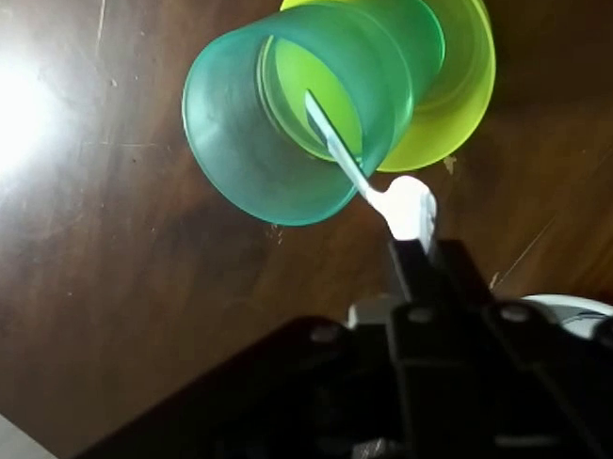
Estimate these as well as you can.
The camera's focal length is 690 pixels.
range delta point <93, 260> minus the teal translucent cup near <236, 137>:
291 millimetres
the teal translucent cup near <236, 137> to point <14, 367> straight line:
578 millimetres
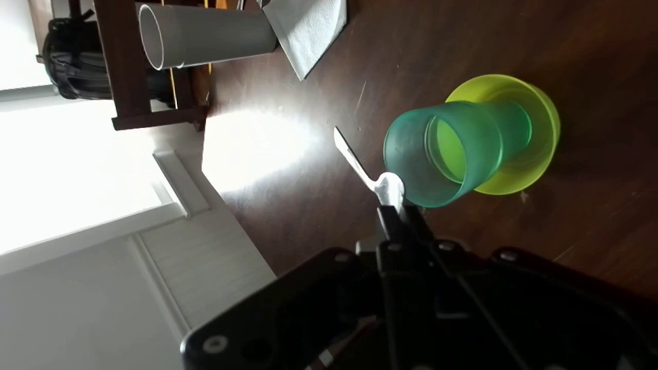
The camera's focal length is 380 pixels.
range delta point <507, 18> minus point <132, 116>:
-542 millimetres
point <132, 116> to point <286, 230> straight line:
470 millimetres
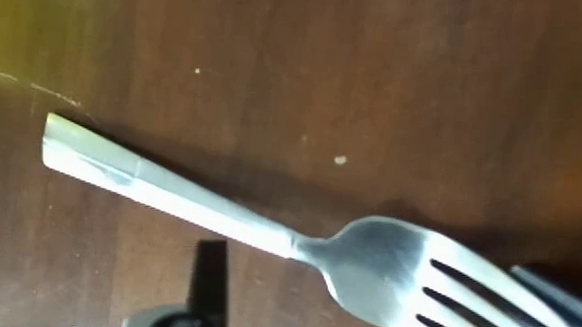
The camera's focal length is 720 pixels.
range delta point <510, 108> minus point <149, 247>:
-65 millimetres
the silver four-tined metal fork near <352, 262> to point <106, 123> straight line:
99 millimetres
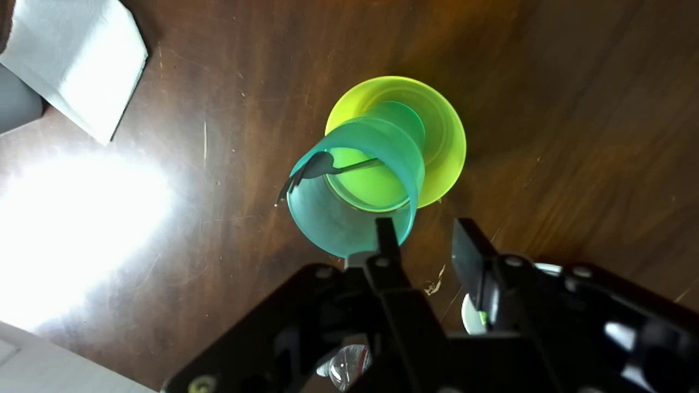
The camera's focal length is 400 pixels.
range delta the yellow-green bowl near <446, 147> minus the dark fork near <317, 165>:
61 millimetres
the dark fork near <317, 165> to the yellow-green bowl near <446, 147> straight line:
125 millimetres
